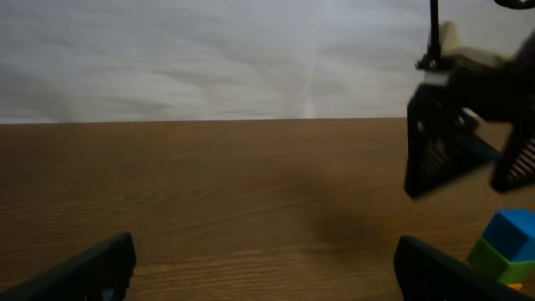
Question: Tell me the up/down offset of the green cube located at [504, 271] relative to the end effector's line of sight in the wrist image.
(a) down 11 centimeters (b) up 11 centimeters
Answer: a

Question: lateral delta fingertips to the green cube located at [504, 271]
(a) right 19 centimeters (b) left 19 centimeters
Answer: a

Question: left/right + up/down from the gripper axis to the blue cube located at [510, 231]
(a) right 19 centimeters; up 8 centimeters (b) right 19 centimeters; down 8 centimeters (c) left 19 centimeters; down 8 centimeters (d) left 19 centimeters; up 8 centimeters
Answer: b

